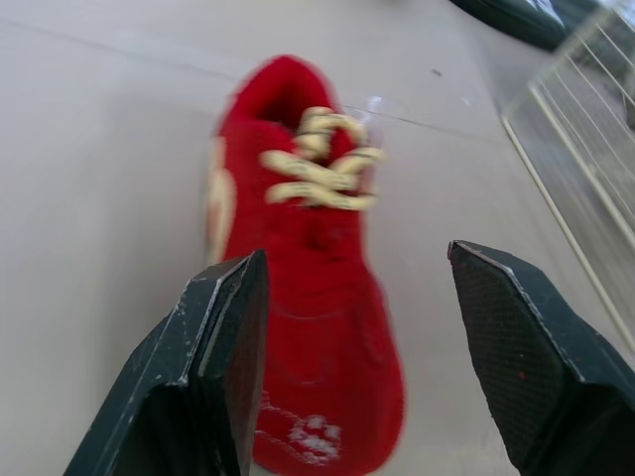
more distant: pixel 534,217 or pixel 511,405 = pixel 534,217
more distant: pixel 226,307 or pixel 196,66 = pixel 196,66
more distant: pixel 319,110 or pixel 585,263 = pixel 585,263
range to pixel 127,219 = 16.8 cm
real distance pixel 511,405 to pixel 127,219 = 15.8 cm
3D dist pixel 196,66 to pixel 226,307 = 20.5 cm
